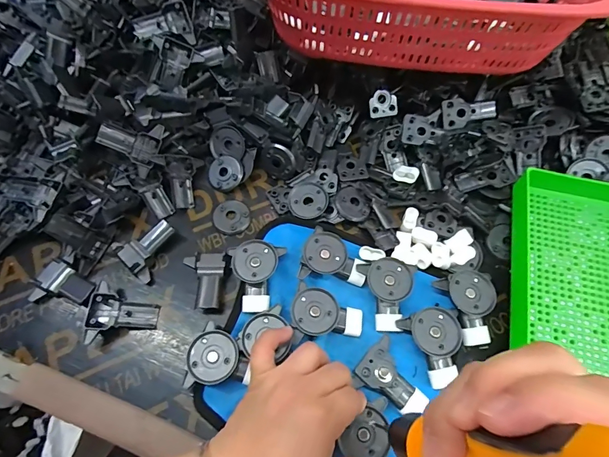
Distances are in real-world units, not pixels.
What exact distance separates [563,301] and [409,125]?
0.230m

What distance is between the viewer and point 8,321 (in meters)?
0.341

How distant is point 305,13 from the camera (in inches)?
14.47

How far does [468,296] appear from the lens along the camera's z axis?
33.7 cm

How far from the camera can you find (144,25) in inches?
15.66

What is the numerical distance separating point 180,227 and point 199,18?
0.782ft

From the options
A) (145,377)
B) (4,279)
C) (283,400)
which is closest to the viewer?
(283,400)

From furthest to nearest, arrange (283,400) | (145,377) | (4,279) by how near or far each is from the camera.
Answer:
(4,279) → (145,377) → (283,400)

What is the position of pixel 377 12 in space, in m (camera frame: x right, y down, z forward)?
(0.073, -0.215, 0.361)

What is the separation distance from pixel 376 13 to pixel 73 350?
0.432 meters

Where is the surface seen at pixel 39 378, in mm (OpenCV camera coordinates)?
(-226, 128, 310)

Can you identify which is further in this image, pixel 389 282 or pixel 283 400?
pixel 389 282

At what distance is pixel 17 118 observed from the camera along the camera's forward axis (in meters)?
0.391

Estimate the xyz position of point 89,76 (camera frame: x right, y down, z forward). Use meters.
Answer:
(-0.237, -0.167, 0.399)

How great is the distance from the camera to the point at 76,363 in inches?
12.79

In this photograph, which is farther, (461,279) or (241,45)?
(241,45)

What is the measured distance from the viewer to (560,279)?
13.89 inches

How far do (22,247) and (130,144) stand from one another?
152mm

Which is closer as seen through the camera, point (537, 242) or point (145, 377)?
point (145, 377)

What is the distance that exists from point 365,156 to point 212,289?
224 millimetres

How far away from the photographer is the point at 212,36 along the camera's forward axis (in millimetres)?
417

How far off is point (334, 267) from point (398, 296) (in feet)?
0.214

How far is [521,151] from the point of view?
0.414m
